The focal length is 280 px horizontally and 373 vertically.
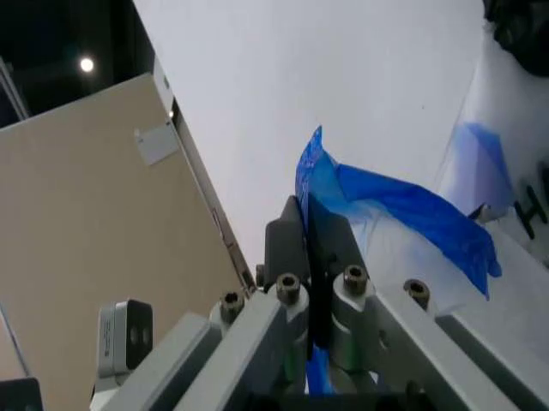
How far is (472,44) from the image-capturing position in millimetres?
303

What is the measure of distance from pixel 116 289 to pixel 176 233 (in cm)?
49.5

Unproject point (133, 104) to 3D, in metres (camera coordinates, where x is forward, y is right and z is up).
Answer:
(2.198, -1.095, 0.622)

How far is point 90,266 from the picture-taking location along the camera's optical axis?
1892 mm

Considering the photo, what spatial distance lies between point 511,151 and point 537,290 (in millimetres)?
94

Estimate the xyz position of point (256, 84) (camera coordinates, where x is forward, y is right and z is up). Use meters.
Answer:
(0.596, -0.033, 0.199)

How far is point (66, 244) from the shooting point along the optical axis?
6.123 ft

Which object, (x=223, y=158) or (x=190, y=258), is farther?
(x=190, y=258)

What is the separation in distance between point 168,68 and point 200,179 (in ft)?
4.67

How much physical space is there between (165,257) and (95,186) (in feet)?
2.03

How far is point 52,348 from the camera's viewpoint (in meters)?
1.75

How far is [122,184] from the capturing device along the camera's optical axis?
2.06m

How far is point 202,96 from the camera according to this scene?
0.78 metres

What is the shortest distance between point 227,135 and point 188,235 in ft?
5.10

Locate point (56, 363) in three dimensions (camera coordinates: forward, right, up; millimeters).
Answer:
(1744, -1360, -735)

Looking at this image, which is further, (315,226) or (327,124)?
(327,124)

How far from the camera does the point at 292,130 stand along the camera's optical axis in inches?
22.31

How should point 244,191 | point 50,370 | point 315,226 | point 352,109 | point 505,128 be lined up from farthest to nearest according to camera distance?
point 50,370 > point 244,191 > point 352,109 > point 505,128 > point 315,226

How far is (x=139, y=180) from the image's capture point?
6.918 feet

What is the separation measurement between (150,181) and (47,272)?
30.95 inches

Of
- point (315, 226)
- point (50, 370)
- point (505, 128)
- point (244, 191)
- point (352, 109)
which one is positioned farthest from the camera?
point (50, 370)

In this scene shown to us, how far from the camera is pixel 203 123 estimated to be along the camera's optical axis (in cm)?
82.5
